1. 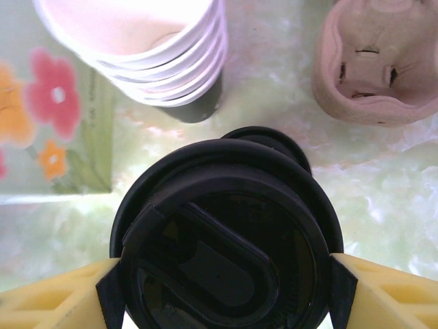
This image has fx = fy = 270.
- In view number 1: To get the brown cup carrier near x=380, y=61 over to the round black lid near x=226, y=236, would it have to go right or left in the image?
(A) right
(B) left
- B
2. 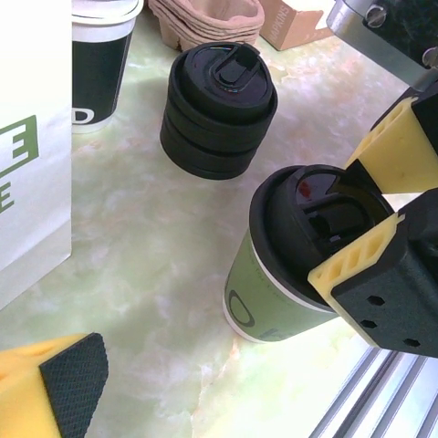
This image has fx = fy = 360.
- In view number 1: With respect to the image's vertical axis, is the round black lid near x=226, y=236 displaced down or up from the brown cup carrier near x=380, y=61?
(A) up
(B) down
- B
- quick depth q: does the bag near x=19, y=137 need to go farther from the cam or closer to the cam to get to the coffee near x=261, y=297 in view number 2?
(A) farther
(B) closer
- A
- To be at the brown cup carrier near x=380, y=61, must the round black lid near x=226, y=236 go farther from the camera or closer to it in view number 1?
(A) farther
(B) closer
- A
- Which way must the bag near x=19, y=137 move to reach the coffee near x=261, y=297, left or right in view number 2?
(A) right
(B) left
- A
